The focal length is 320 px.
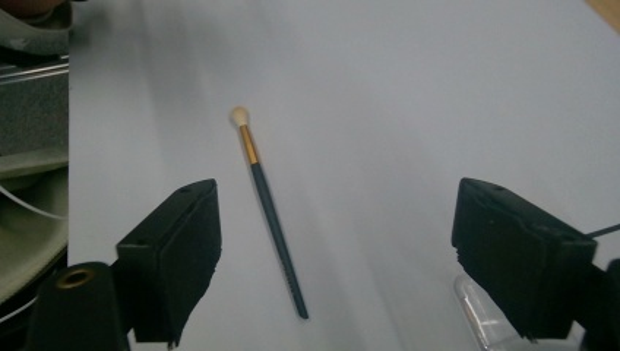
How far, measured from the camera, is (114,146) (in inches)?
9.42

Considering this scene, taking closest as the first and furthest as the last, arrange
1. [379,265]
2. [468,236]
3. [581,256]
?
[581,256] < [468,236] < [379,265]

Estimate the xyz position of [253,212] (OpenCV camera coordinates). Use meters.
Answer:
(-0.039, 0.026, 0.220)

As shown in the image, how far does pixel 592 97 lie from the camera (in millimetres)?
274

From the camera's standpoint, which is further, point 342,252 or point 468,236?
point 342,252

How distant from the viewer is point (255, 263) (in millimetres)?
206

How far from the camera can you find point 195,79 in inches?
10.61

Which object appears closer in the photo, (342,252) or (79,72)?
(342,252)

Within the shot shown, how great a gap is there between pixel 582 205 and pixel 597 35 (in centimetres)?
19.0

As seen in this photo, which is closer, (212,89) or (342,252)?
(342,252)

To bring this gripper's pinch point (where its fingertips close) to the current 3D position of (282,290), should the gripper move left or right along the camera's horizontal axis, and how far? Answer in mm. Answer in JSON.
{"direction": "left", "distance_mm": 25}

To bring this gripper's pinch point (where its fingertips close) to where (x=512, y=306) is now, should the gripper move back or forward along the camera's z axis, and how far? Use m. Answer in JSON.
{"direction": "back", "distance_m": 0.039}

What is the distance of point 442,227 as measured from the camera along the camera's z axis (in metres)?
0.220

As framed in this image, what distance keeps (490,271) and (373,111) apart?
0.197 m

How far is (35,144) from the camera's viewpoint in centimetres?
100.6

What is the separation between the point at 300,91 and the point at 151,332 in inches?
8.98

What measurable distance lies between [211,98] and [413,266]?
200 mm

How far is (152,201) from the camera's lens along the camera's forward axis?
0.222 meters

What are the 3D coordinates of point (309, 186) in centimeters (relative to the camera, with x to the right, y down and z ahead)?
(0.0, 0.8, 23.0)

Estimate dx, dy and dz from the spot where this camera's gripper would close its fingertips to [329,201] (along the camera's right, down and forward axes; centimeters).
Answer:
(0.6, 1.2, 11.3)

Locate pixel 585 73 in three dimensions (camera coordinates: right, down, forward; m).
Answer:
(0.249, -0.092, 0.285)

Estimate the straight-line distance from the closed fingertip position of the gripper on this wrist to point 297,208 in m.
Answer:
0.113

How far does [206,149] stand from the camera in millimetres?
240

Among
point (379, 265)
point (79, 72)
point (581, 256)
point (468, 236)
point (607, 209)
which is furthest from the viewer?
point (79, 72)

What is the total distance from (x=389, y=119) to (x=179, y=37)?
204 mm

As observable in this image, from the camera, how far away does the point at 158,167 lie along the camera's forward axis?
0.765 feet
